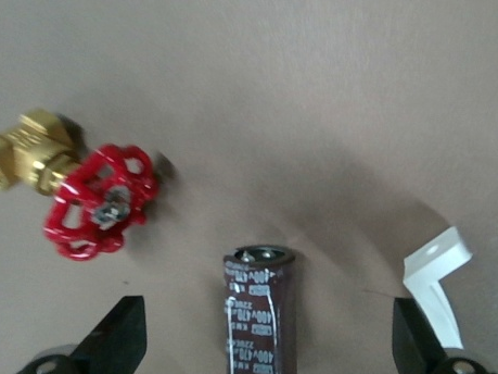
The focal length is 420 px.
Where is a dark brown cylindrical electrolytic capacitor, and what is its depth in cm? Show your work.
Location: (259, 271)
Opposite edges: (227, 330), (294, 329)
Apparent span = sqrt((294 - 227)^2 + (330 - 329)^2) = 67 px
True span ≈ 2.8 cm
Distance from the camera = focal length * true span / apparent span = 420 * 2.8 / 67 = 17.6 cm
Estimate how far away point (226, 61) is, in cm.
18.5
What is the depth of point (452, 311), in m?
0.175
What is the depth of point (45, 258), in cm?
21.3
